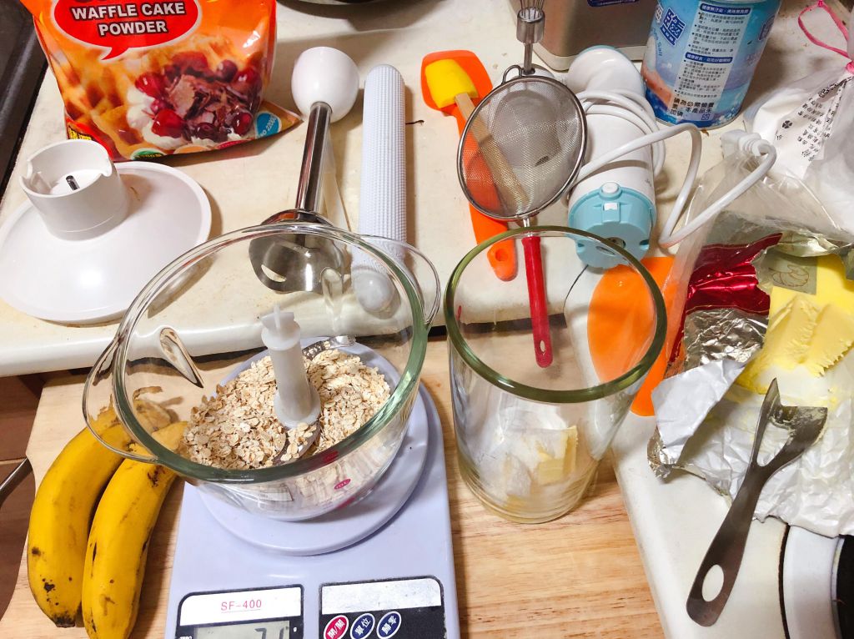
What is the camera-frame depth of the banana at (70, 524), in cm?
45.0
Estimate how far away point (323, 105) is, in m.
0.590
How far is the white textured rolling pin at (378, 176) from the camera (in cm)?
59.6
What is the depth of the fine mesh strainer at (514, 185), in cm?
60.8
